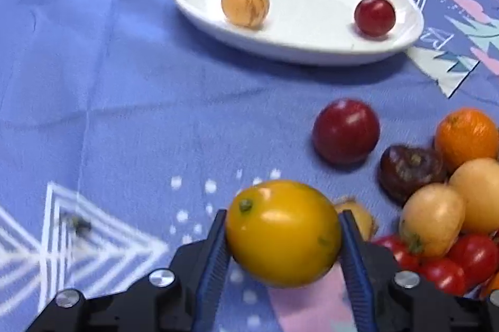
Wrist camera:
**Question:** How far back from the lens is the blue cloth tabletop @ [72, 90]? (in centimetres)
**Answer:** About 20.4 centimetres.

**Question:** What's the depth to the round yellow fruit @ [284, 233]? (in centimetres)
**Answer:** About 9.3 centimetres.

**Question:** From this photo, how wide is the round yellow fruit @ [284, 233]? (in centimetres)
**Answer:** About 3.7 centimetres.

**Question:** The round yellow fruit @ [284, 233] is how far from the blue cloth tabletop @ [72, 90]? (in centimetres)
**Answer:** About 20.2 centimetres.

